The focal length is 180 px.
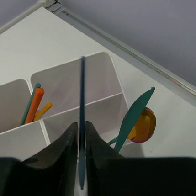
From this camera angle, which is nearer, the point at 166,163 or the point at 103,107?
the point at 166,163

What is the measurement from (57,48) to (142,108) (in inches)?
11.71

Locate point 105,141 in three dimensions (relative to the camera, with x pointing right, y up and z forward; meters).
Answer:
(0.004, -0.024, 0.101)

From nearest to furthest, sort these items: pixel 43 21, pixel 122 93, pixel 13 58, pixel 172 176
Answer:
1. pixel 172 176
2. pixel 122 93
3. pixel 13 58
4. pixel 43 21

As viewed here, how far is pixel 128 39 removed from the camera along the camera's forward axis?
416 millimetres

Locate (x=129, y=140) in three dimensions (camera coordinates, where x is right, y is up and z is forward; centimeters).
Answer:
(3.3, -4.5, 19.5)

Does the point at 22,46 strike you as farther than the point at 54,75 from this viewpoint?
Yes

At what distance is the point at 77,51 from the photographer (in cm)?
39.0

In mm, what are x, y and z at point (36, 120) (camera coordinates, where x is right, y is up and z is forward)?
(-66, -24, 189)

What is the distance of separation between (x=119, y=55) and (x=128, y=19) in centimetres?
7.6

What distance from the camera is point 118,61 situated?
0.37m

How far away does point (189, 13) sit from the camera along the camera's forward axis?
28.0cm

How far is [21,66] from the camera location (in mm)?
385

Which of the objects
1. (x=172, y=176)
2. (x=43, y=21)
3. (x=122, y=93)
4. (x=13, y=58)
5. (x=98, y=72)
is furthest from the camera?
(x=43, y=21)

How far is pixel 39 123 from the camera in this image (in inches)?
7.50

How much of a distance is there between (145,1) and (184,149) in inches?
10.03

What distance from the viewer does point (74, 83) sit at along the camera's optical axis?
0.23 meters

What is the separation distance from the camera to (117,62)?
1.203 feet

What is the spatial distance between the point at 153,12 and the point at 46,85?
237 mm

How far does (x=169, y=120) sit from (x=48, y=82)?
0.20 m

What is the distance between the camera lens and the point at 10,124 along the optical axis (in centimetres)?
24.9

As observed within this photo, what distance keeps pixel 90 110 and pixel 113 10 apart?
0.28 meters

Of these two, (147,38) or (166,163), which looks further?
(147,38)
